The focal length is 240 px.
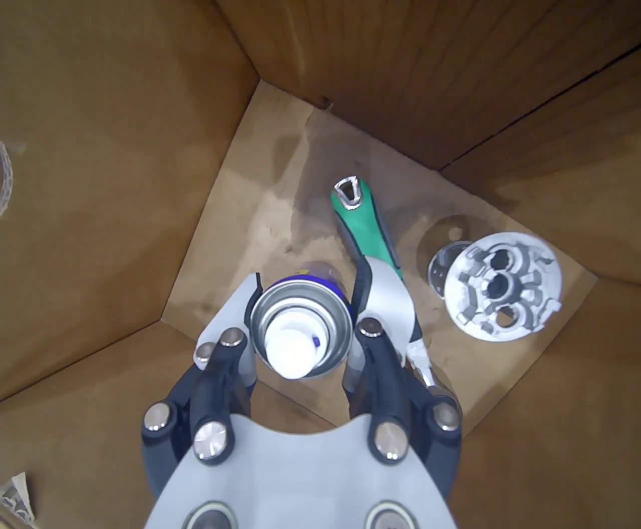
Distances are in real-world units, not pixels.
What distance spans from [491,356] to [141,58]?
0.908 feet

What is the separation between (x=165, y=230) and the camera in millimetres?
166

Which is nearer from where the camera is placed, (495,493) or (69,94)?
(69,94)

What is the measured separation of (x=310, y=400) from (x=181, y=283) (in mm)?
152

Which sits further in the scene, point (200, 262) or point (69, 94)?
point (200, 262)

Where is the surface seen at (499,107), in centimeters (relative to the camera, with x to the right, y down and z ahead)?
(6.6, -5.8, 8.1)

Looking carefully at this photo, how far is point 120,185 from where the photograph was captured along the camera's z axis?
117 mm

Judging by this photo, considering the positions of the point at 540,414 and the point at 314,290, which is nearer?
the point at 314,290

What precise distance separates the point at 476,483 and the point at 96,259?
0.295m

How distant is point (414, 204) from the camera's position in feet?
0.558

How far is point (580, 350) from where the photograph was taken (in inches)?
6.05

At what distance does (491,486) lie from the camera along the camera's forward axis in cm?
16.0

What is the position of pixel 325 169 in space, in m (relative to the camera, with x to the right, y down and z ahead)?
(0.006, -0.070, 0.174)

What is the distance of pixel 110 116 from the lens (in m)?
0.095

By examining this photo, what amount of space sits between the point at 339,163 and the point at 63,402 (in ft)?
0.726

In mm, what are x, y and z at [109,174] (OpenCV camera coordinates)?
(-98, -44, 108)

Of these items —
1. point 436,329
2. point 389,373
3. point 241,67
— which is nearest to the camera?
point 389,373

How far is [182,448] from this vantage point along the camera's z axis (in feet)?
0.210

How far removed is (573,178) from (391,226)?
0.099 m

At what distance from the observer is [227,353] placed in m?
0.083

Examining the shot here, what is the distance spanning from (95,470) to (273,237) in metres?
0.163

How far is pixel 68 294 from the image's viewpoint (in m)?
0.120

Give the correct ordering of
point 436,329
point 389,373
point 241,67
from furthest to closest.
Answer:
1. point 436,329
2. point 241,67
3. point 389,373
